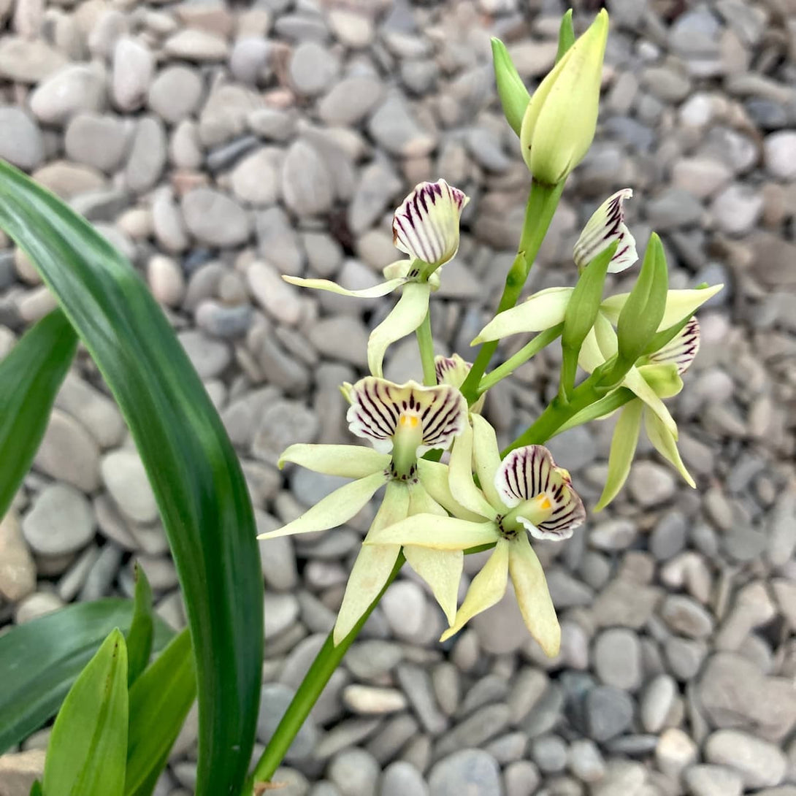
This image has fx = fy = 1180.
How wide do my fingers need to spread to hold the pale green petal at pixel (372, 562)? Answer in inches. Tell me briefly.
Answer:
Approximately 0.3 inches.
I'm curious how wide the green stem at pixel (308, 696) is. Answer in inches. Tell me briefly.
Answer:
That'd be about 0.2 inches.
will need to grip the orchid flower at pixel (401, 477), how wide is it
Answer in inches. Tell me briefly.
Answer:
Roughly 1.7 inches.
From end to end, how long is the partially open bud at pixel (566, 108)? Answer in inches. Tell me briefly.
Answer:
Approximately 1.5 inches.
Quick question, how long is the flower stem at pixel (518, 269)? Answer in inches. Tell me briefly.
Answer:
I'd put the flower stem at pixel (518, 269) at 2.1 inches.
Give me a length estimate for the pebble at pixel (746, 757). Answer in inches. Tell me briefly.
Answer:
Around 1.3 inches long.
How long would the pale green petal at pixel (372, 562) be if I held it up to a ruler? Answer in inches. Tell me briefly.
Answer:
I make the pale green petal at pixel (372, 562) about 1.5 inches.
